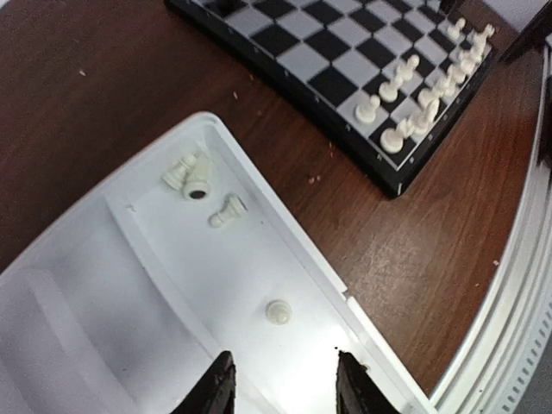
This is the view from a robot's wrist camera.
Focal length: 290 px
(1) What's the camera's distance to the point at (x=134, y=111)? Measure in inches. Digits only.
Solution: 7.9
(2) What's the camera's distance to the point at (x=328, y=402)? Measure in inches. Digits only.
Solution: 6.9
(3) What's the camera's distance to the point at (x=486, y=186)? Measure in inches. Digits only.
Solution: 9.1
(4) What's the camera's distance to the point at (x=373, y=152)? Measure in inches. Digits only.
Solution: 7.9
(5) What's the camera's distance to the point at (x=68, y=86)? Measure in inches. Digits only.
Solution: 7.7
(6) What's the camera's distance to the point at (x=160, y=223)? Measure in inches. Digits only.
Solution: 7.3
